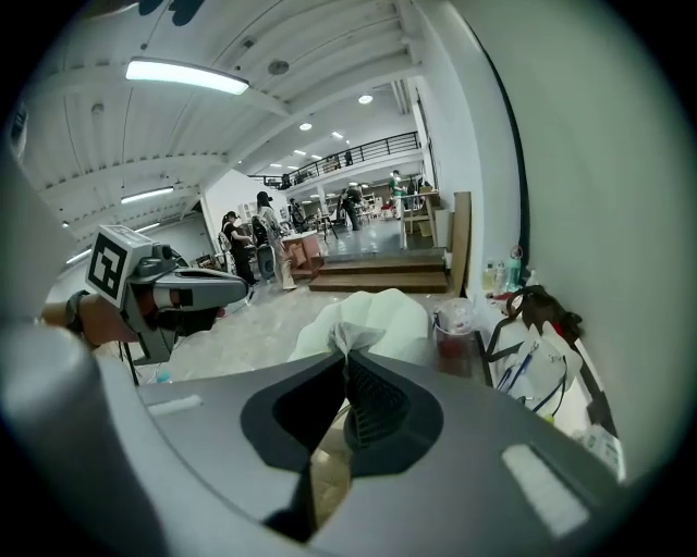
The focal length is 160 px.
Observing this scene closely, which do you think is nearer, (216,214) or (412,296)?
(412,296)

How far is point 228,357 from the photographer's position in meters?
1.311

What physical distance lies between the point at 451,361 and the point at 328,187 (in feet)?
19.765

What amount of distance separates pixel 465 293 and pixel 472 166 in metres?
1.054

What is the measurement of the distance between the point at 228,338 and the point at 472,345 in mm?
2358

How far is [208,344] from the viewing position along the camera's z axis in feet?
4.969

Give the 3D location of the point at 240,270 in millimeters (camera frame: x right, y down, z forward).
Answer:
(-2153, -43, 2918)

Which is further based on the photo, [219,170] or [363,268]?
[219,170]

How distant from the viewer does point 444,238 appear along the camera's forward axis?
1941mm

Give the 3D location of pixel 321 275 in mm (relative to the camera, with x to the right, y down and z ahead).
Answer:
(-426, 50, 2542)

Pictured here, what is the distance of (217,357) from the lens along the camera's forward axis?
4.314ft

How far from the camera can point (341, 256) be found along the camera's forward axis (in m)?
2.717

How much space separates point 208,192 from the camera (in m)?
3.504

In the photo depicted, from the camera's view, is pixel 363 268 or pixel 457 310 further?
pixel 363 268

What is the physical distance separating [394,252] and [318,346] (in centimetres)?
171.9

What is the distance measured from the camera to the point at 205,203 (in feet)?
11.679

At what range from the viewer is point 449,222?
70.88 inches

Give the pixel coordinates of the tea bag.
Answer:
(351, 334)
